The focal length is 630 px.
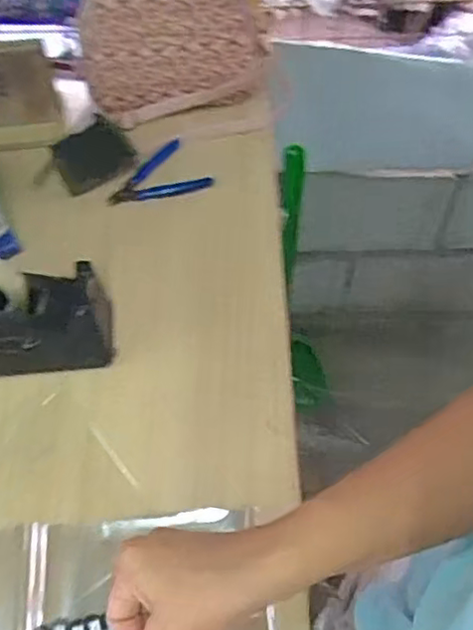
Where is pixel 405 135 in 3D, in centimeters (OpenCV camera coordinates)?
(31.4, -33.4, 121.9)

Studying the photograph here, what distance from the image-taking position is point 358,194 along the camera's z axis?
1.348 m

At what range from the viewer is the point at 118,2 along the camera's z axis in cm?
74.3

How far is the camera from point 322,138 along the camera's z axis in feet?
3.970

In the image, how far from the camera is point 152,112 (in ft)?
2.796

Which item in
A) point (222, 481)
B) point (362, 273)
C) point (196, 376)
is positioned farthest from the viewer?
point (362, 273)

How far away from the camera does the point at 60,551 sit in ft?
1.726

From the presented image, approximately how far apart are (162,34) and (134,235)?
249mm

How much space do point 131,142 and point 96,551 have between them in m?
0.508

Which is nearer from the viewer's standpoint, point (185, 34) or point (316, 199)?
point (185, 34)

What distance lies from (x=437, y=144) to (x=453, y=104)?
0.320 ft

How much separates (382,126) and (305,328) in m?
0.672

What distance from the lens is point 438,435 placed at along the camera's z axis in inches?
13.62

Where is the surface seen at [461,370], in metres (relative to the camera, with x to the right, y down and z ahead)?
(0.640, 0.160, 1.858)

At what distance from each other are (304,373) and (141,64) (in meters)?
0.994

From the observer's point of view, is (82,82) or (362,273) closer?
(82,82)

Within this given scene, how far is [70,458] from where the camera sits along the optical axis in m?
0.577

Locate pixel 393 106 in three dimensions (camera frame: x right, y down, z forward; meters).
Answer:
(0.275, -0.367, 1.155)

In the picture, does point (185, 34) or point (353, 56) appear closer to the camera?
point (185, 34)

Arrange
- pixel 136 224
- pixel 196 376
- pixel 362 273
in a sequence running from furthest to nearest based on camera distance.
1. pixel 362 273
2. pixel 136 224
3. pixel 196 376

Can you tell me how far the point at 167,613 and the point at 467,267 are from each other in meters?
1.383

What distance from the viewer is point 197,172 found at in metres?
0.791

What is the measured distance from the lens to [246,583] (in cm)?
32.0
